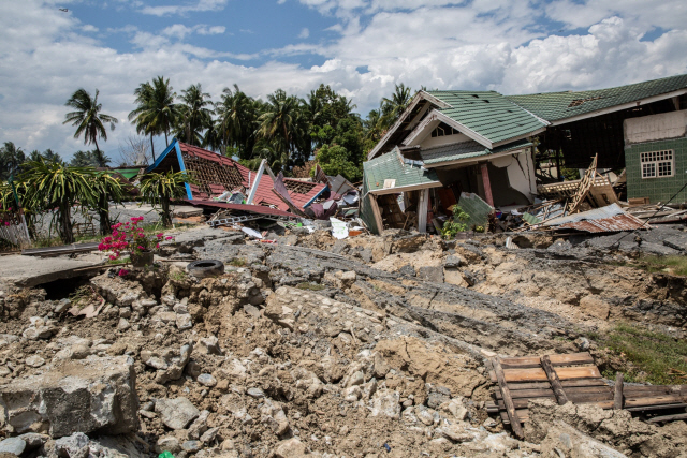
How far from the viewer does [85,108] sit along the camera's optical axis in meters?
39.9

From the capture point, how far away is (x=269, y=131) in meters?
39.2

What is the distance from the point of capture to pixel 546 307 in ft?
28.4

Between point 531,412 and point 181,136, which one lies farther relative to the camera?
point 181,136

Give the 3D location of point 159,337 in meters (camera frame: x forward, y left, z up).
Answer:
(4.83, 2.12, -1.25)

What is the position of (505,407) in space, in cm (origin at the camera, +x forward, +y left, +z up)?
(526, -203, -224)

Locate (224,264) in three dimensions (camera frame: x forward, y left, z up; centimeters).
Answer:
(773, 219, -65)

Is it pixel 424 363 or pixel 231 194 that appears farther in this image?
pixel 231 194

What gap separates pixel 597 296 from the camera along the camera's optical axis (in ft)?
28.4

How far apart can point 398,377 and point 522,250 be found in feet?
22.5

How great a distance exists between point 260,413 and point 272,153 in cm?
3573

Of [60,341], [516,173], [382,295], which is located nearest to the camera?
[60,341]

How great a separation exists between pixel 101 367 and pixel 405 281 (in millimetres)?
6915

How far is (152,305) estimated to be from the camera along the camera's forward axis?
222 inches

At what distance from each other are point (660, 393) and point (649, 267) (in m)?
5.07

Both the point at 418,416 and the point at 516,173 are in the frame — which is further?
the point at 516,173

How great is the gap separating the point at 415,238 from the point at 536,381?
7.19m

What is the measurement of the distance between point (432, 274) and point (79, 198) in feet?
26.5

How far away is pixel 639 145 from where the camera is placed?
15.2m

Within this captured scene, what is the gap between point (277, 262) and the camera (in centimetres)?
886

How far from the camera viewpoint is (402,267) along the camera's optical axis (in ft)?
35.8

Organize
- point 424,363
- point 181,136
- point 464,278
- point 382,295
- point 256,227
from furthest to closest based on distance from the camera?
1. point 181,136
2. point 256,227
3. point 464,278
4. point 382,295
5. point 424,363

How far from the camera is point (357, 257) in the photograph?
12164 mm
